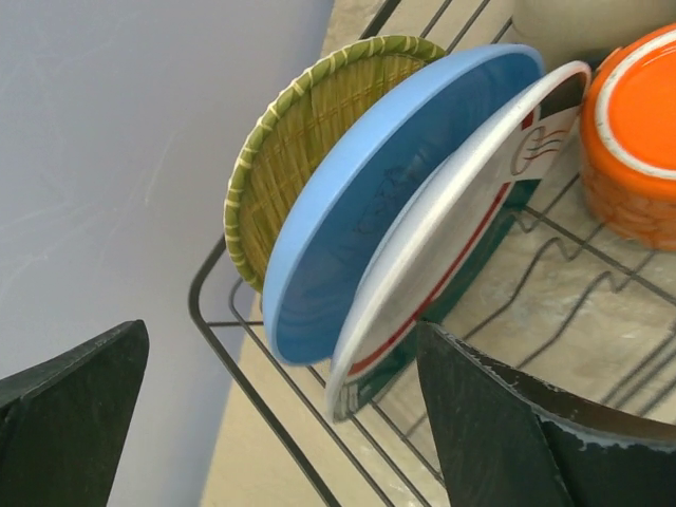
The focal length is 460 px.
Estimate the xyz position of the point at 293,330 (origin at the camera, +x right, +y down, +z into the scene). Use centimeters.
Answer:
(-2.1, 3.5, 20.9)

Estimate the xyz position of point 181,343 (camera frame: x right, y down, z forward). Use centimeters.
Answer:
(-13.9, 8.0, 39.2)

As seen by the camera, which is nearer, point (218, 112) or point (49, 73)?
point (49, 73)

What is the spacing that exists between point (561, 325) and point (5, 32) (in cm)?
37.9

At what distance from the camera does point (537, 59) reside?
0.203m

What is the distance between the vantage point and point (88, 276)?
313 millimetres

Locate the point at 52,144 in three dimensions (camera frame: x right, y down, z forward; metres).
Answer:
(-0.182, -0.070, 0.275)

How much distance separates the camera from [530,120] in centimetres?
18.7

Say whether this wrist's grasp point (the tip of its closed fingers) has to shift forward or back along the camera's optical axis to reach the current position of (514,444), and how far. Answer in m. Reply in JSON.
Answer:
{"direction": "back", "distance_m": 0.064}

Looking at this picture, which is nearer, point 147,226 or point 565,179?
point 565,179

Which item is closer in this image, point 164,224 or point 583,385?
point 583,385

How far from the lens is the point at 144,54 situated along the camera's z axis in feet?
1.027

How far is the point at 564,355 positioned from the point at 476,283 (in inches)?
2.80

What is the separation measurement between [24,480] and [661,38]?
0.273 meters

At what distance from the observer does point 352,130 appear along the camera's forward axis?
172mm

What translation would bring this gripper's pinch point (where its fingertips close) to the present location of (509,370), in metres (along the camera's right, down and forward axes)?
(0.057, 0.001, -0.043)

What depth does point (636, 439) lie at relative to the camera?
5.8 centimetres

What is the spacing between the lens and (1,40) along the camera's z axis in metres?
0.241

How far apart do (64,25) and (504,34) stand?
0.304 m

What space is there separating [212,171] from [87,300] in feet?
0.477

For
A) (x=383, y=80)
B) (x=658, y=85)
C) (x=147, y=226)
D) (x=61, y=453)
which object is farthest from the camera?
(x=147, y=226)

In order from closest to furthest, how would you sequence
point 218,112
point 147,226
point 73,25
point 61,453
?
point 61,453 → point 73,25 → point 147,226 → point 218,112

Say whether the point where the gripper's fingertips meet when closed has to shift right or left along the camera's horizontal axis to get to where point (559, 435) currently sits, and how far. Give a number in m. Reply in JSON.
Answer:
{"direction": "right", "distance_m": 0.052}

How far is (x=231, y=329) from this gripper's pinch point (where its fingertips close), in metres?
0.297

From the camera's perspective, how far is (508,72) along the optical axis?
197 millimetres

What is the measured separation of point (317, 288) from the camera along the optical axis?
20.1 cm

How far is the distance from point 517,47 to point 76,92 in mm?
259
